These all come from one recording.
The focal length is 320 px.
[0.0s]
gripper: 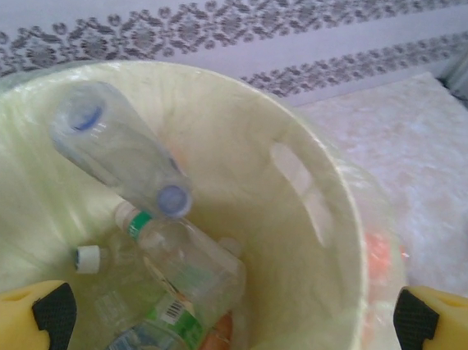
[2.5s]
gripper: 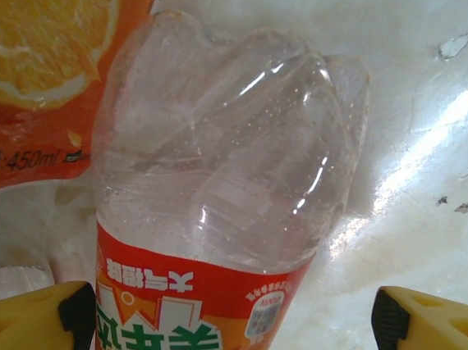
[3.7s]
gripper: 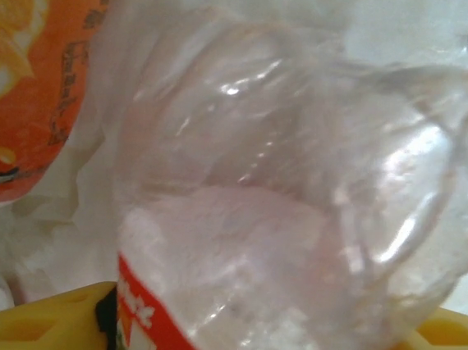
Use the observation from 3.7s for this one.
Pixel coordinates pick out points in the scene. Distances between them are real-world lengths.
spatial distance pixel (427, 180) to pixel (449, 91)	24 mm.
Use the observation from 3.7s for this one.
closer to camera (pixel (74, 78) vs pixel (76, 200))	Pixel (74, 78).
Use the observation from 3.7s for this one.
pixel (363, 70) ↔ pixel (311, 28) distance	17 mm.
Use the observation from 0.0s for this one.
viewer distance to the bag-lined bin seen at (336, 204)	199 mm.
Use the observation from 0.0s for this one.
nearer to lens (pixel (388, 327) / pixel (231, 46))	Pixel (388, 327).
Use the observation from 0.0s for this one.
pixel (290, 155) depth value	237 mm.
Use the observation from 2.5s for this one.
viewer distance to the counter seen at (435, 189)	112 mm.
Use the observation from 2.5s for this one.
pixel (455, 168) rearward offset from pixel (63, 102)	44 mm.
